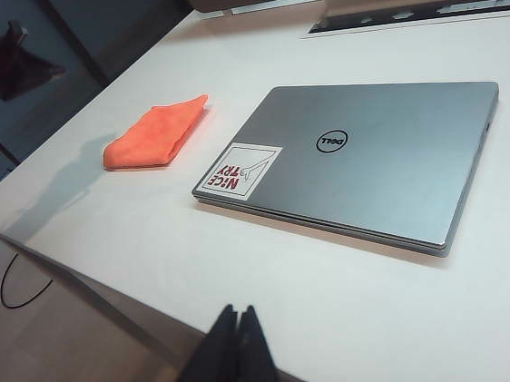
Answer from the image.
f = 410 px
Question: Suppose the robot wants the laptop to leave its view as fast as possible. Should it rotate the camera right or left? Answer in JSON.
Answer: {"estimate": "left"}

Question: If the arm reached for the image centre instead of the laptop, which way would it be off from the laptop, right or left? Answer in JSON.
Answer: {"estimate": "left"}

